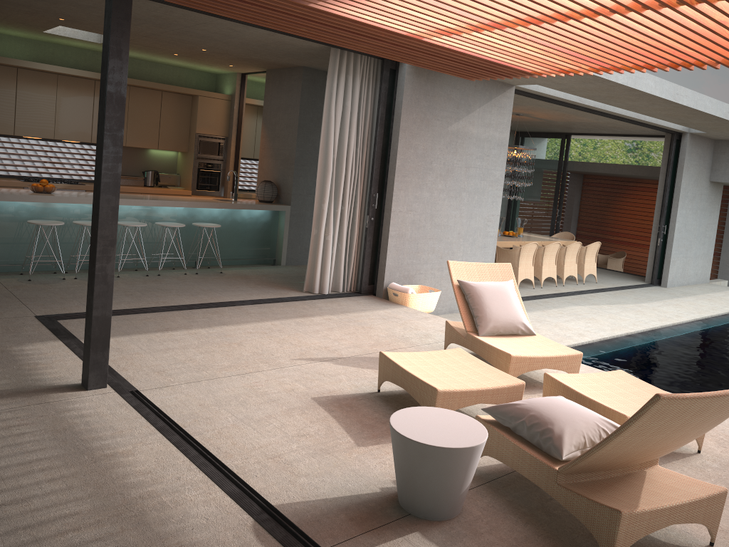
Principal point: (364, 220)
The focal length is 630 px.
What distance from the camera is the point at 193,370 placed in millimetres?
4607

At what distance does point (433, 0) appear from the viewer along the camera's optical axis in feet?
14.5

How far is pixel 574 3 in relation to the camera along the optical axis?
4.21m

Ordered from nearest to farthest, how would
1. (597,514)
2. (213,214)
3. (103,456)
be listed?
(597,514)
(103,456)
(213,214)

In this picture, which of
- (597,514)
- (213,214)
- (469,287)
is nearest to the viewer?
(597,514)

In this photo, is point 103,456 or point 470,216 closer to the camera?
point 103,456

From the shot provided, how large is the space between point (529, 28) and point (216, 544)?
4064 mm

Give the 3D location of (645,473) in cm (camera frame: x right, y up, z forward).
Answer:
(140, -126, 313)

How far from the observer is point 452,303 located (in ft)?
28.6

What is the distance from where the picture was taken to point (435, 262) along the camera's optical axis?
27.5 ft

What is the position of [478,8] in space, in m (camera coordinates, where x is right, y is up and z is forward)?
(0.80, 1.49, 4.41)

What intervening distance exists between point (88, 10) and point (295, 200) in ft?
12.5

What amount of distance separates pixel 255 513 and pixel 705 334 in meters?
8.27

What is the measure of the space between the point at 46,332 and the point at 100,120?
2.14 metres

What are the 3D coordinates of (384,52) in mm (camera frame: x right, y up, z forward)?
(200, 1715, 6413)

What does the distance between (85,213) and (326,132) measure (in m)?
3.07

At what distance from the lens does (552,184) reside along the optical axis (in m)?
16.3

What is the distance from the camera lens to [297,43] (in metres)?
7.42

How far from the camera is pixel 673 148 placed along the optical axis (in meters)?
13.1

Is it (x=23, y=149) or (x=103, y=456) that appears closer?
(x=103, y=456)

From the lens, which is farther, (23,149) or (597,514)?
(23,149)

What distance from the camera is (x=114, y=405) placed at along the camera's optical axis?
3.80 metres

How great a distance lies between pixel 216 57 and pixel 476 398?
22.5ft
